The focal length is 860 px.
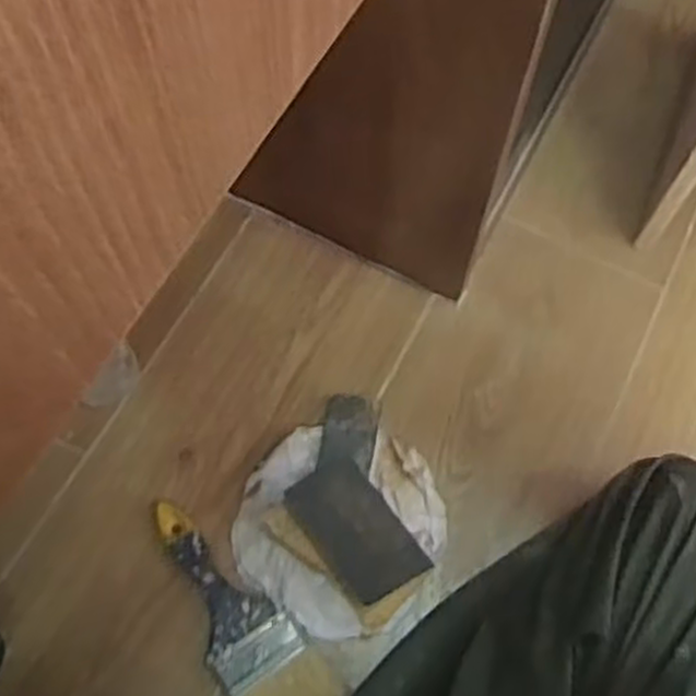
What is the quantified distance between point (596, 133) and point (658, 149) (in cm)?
7.0

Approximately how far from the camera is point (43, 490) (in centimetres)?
74.1

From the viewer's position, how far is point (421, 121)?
621mm

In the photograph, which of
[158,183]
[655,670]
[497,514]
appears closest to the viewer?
[158,183]

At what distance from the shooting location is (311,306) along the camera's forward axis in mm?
841

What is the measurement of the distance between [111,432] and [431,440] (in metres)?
0.283

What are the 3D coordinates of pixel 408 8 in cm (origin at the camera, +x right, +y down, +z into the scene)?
(3.7, -21.2, 53.2)

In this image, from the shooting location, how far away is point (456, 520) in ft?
2.478

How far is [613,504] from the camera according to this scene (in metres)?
0.665

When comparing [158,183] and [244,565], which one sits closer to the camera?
[158,183]

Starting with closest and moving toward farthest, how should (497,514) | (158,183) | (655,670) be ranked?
(158,183) < (655,670) < (497,514)

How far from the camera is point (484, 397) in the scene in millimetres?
809

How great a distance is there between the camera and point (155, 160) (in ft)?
0.538

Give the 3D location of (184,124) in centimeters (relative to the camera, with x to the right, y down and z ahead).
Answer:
(-3.2, -4.3, 16.8)

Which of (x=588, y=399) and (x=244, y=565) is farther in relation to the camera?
(x=588, y=399)

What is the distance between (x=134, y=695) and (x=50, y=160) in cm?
66.0

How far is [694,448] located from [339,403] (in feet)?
1.082

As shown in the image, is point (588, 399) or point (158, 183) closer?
point (158, 183)

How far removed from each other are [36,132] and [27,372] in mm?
47

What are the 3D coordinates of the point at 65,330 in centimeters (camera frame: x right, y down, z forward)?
(-5.3, -0.3, 16.3)

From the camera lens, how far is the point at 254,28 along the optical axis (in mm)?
177

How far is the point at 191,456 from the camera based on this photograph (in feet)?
2.554

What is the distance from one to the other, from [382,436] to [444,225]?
0.643 ft
